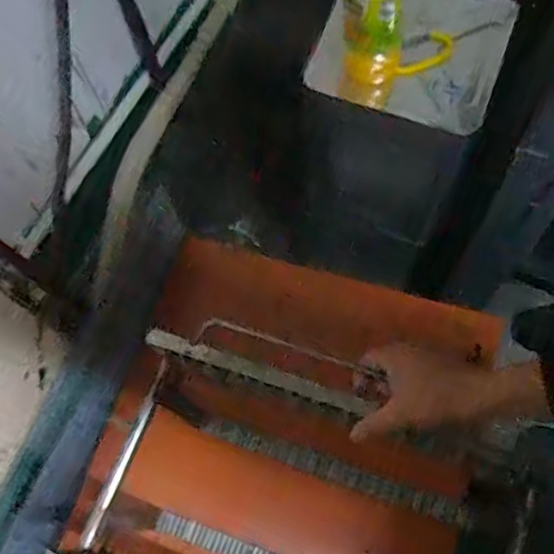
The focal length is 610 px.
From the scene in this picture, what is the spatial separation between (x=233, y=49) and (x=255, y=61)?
1.66 inches

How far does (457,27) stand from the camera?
91.2cm

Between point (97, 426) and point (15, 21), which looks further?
point (15, 21)

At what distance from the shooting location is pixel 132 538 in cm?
72.7

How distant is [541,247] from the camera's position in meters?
0.809

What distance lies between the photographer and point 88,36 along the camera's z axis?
3.783 ft

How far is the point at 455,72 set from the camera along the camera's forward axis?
2.620 feet

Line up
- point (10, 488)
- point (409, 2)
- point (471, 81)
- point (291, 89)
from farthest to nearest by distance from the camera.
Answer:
point (291, 89)
point (409, 2)
point (471, 81)
point (10, 488)

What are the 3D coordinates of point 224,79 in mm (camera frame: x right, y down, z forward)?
(-94, -355, 1121)

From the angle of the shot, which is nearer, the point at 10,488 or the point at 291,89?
the point at 10,488

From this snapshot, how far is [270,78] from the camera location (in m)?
1.076

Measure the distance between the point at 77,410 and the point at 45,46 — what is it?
618 mm

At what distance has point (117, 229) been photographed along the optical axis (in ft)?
4.172

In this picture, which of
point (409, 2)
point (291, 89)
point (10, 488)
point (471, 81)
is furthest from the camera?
point (291, 89)

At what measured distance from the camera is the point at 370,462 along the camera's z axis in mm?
702

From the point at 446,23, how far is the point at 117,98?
67.3 cm

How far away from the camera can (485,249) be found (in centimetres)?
87.7

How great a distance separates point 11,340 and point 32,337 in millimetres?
32

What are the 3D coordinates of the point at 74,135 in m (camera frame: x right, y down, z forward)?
(-0.387, -0.270, 1.196)

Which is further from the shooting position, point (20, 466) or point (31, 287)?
point (31, 287)

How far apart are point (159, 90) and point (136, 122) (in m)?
0.084

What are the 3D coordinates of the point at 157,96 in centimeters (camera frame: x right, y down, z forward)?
(-25.8, -39.0, 135.3)

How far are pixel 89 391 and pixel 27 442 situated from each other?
11.0cm
